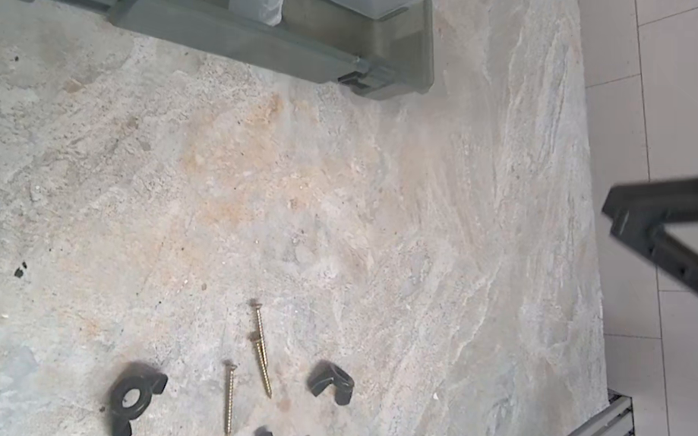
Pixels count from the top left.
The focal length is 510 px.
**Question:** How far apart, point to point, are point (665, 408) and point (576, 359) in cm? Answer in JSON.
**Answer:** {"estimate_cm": 19.1}

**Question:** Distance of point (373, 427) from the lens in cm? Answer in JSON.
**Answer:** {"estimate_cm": 38.8}

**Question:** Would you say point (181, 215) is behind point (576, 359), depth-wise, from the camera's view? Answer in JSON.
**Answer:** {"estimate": false}

